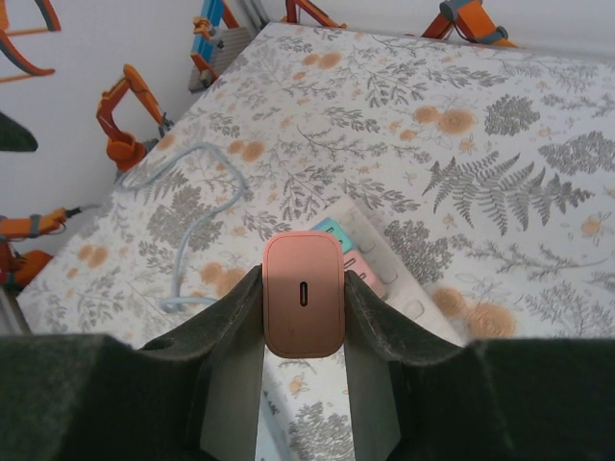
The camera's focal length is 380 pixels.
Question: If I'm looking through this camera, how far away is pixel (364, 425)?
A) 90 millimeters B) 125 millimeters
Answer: A

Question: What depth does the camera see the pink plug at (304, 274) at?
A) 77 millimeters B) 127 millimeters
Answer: B

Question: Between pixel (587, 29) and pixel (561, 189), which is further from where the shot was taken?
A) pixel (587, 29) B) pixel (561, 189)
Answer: A

